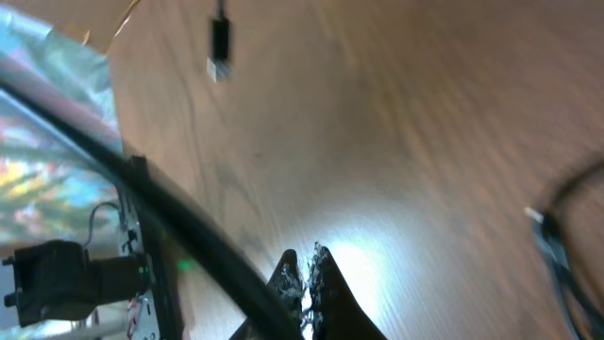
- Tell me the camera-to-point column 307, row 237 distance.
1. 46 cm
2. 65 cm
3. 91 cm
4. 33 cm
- 4. 33 cm
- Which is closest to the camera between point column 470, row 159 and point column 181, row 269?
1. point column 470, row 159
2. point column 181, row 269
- 1. point column 470, row 159
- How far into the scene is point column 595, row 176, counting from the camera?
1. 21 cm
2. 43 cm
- 1. 21 cm
